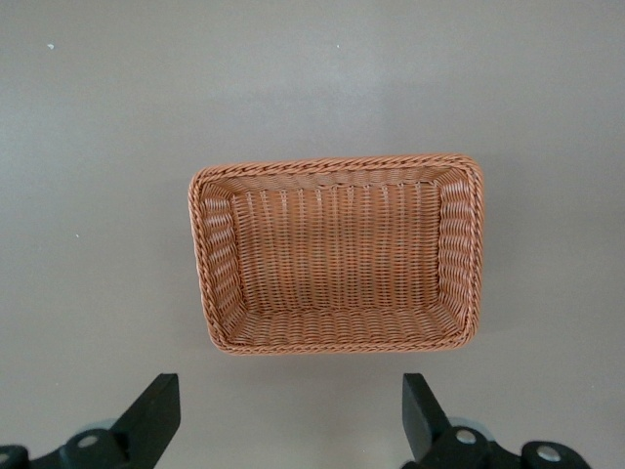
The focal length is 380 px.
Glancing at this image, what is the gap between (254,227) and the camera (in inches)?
20.00

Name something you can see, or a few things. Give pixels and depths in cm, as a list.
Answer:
- brown basket (337, 166): 42.9 cm

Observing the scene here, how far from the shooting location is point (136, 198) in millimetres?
512

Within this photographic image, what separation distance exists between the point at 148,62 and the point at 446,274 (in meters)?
0.468

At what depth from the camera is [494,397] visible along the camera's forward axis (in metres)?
0.554

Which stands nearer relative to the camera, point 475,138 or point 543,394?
point 475,138

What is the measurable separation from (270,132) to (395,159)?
0.165 meters

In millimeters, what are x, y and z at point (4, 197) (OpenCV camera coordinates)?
(-431, -57, 520)

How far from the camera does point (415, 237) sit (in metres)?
0.505

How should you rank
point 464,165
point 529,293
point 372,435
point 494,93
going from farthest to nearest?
1. point 372,435
2. point 529,293
3. point 494,93
4. point 464,165

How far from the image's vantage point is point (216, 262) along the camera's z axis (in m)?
0.480

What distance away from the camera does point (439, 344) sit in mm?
474

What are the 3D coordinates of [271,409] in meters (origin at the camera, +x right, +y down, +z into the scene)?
(-0.066, 0.261, 0.575)

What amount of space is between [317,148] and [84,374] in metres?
0.492

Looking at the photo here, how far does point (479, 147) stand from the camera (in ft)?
1.570

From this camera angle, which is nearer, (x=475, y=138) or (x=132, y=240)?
(x=475, y=138)

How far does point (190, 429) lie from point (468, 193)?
0.534 m

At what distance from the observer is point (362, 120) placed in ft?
1.568
